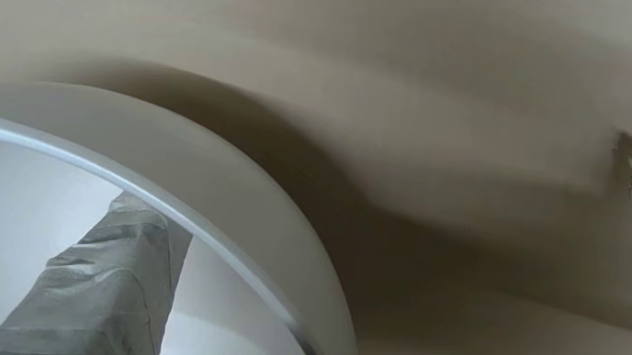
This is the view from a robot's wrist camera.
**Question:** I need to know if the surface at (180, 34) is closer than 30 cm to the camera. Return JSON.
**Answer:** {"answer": true}

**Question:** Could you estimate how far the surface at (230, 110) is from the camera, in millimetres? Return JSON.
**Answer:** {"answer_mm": 150}

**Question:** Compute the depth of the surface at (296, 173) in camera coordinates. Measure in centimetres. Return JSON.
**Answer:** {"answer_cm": 15.4}

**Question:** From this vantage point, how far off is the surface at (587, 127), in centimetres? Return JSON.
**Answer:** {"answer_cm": 13.1}

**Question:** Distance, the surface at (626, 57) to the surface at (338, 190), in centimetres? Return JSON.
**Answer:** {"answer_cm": 7.4}

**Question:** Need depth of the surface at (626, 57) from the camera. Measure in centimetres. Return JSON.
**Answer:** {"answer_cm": 12.3}

